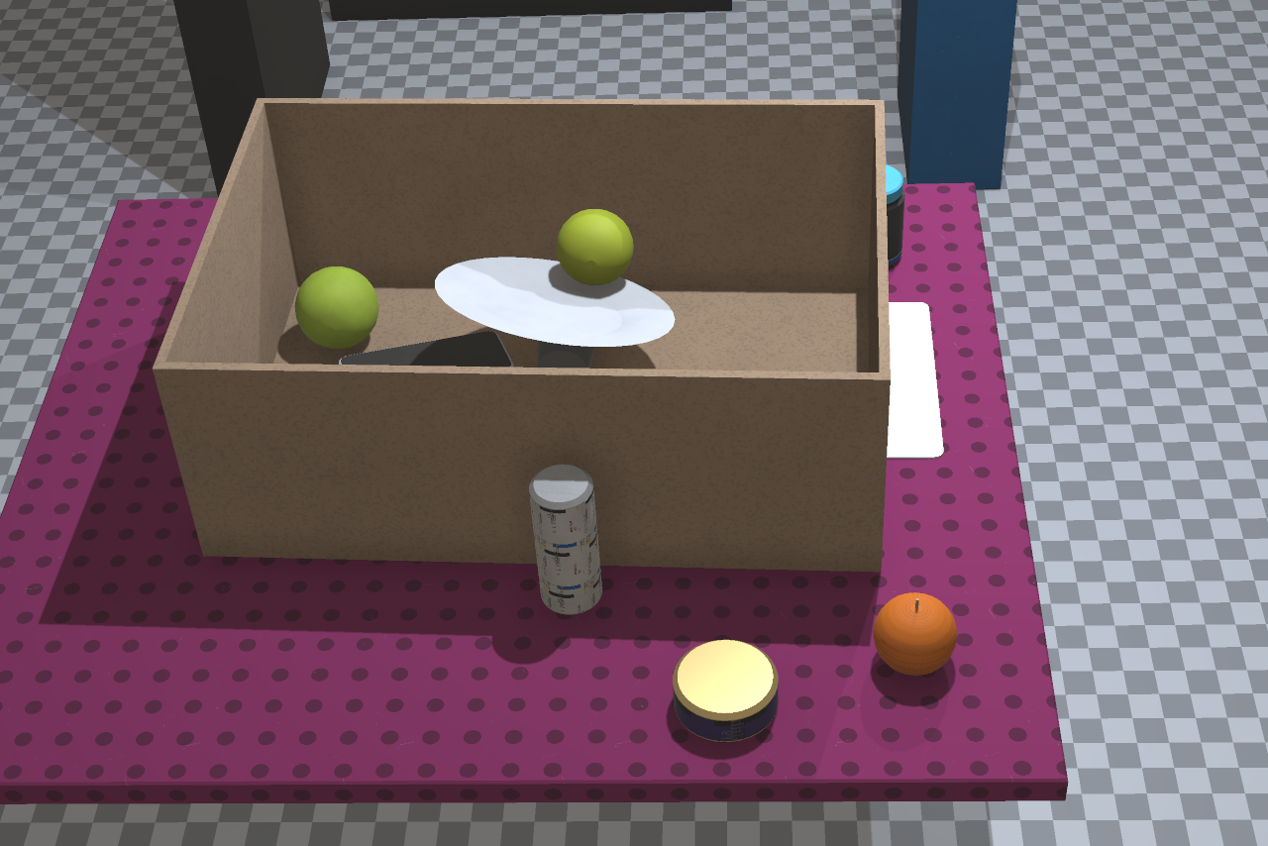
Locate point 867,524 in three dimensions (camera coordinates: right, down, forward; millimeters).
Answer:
(197, 86, 1721)

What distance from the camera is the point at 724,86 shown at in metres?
3.508

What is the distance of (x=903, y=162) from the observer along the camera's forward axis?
130.50 inches

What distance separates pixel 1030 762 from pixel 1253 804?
2.825 ft

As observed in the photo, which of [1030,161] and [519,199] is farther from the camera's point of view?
[1030,161]

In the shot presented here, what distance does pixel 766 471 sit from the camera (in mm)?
1688

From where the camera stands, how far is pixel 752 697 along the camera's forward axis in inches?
63.61

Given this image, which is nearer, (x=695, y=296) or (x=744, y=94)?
(x=695, y=296)

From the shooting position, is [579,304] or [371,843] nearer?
[579,304]

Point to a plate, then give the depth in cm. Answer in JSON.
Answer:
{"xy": [553, 303], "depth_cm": 190.8}

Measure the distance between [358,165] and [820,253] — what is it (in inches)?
18.28

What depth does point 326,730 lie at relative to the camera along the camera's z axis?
1657 mm

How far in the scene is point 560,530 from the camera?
1665 mm

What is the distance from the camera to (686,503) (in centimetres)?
172.1

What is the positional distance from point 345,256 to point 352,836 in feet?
2.353

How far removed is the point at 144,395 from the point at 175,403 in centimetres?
30.6

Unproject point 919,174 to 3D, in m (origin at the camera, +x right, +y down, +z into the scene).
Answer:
(0.454, -0.394, 3.230)

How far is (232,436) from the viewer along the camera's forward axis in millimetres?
1710
